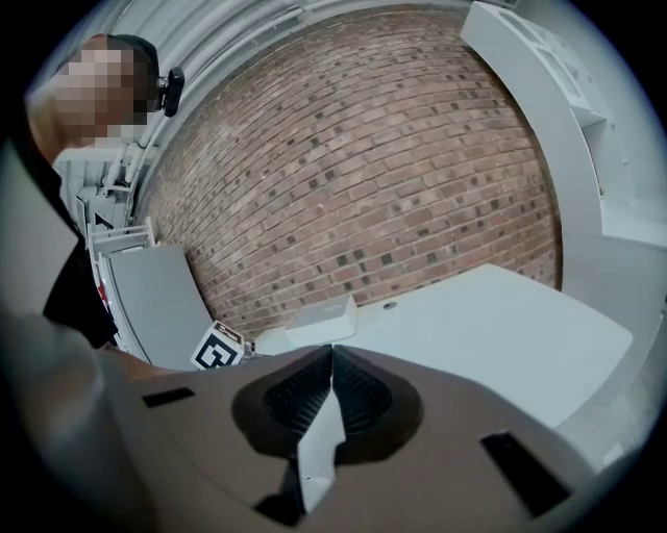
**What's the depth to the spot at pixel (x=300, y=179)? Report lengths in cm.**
about 62 cm

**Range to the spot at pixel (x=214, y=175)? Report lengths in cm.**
about 70 cm

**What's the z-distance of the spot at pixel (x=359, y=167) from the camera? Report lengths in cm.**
about 56 cm

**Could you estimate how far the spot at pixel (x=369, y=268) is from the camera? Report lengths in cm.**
about 65 cm

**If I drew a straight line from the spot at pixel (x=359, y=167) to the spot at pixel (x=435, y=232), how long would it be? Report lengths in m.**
about 0.40 m

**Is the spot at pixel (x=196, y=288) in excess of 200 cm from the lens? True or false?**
false

